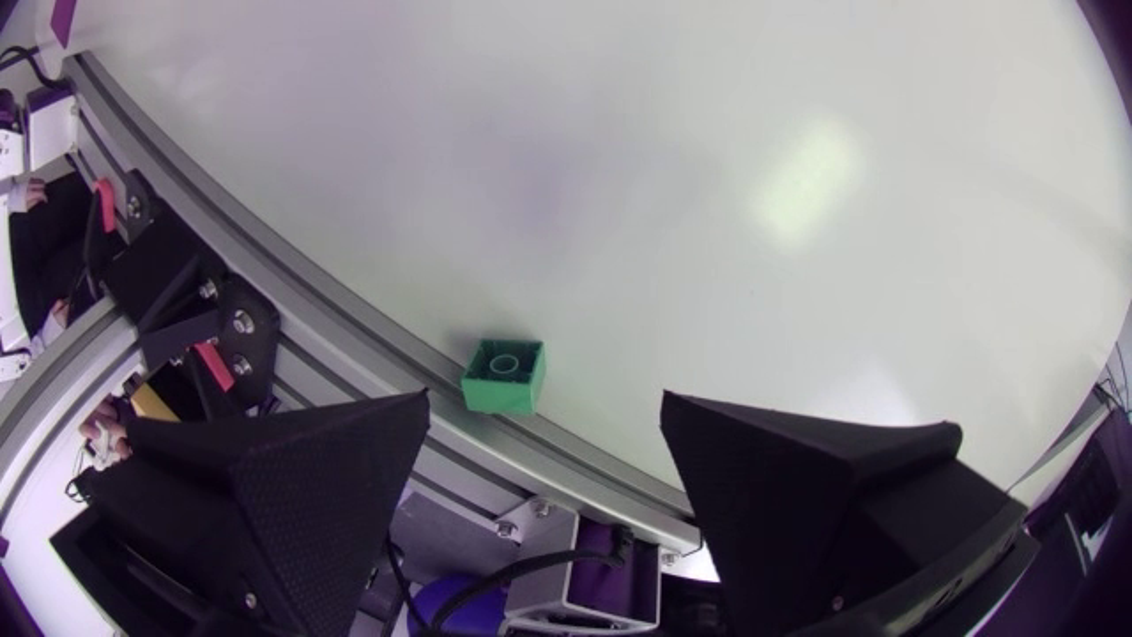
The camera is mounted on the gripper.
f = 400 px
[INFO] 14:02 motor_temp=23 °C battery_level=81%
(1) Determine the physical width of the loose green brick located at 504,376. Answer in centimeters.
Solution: Approx. 3.5cm
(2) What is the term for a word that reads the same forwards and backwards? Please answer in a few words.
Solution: A palindrome
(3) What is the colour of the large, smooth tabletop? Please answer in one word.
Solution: White
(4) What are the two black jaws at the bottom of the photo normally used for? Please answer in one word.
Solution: Gripping
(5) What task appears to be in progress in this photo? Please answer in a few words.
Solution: Approaching a small block
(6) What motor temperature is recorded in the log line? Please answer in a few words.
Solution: 23 °C
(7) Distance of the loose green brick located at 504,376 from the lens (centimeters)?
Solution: Approx. 17.5cm
